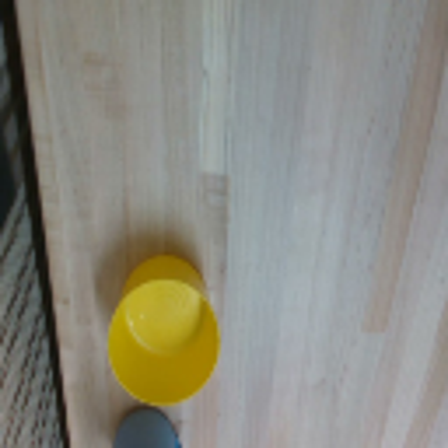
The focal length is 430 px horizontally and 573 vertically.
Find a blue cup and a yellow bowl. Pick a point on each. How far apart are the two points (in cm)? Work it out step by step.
Blue cup: pixel (145, 428), depth: about 51.6 cm
Yellow bowl: pixel (162, 337), depth: about 48.2 cm
Offset across the image: about 9.1 cm
Depth offset = 51.6 - 48.2 = 3.4 cm
Total distance = sqrt(offset across the image^2 + depth offset^2) = sqrt(9.1^2 + 3.4^2) = 9.7 cm
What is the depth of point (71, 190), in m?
0.406
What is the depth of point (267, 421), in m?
0.567
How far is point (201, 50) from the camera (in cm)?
36.1
